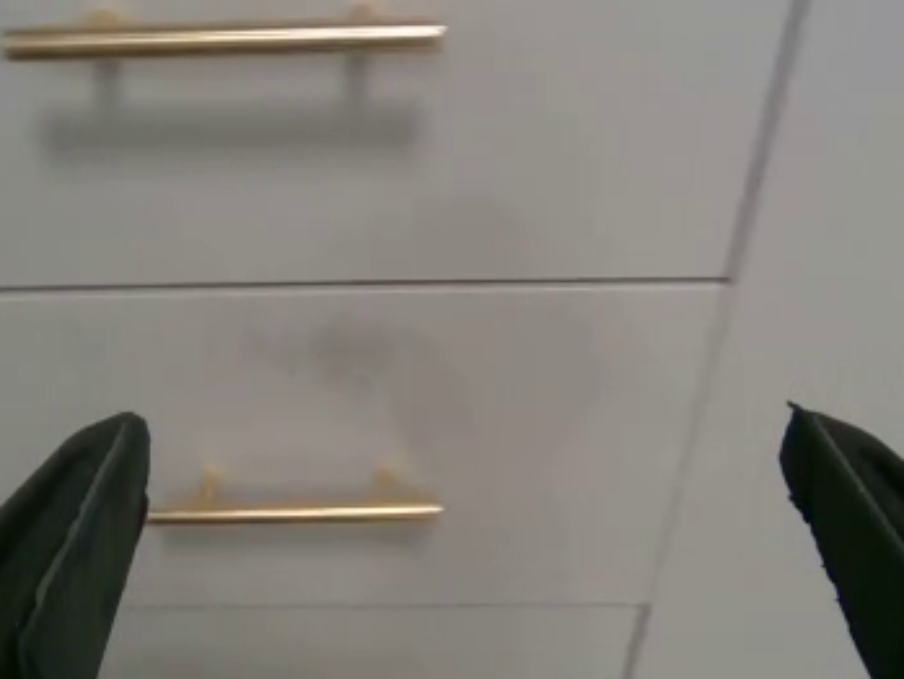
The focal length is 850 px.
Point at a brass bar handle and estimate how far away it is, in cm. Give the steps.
Pixel: (104, 40)
Edges: (1, 40), (446, 30)
Span in the image = √((446 - 1)² + (40 - 30)²) = 445 px
Physical span ≈ 14.3 cm
Depth = focal length · physical span / span in the image = 850 · 14.3 / 445 = 27.3 cm
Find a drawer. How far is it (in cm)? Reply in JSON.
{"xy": [529, 154], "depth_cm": 32.3}
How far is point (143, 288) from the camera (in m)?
0.36
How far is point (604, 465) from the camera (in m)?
0.44
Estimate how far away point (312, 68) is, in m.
0.30
